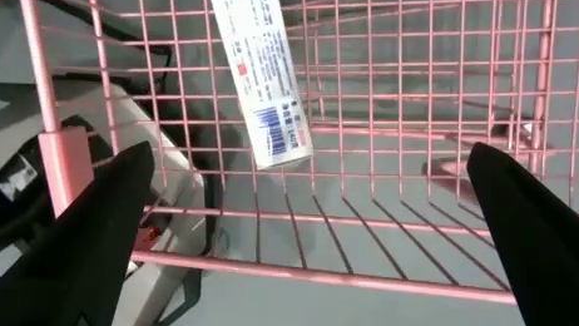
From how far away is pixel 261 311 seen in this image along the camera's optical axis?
1.06 m

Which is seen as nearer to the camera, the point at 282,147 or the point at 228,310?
the point at 282,147

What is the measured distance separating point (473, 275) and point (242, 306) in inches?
22.75

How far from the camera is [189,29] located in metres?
0.90

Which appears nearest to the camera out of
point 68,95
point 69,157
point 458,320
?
point 69,157

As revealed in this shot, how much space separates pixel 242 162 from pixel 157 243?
0.28m

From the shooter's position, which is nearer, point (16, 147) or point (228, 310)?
point (16, 147)

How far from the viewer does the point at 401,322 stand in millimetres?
1022

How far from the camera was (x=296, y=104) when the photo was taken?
0.890 ft

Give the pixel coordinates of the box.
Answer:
(252,53)

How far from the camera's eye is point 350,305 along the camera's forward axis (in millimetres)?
1025

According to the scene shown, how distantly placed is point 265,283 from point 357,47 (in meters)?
0.61

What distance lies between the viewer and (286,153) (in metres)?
0.28

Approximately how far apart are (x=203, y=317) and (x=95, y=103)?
0.65 metres

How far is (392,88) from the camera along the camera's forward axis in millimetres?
909

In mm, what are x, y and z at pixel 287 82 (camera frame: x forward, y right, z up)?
(267, -1, 52)

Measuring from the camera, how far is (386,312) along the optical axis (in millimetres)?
1019

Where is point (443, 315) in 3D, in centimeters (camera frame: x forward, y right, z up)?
(100.4, 37.7, -37.6)
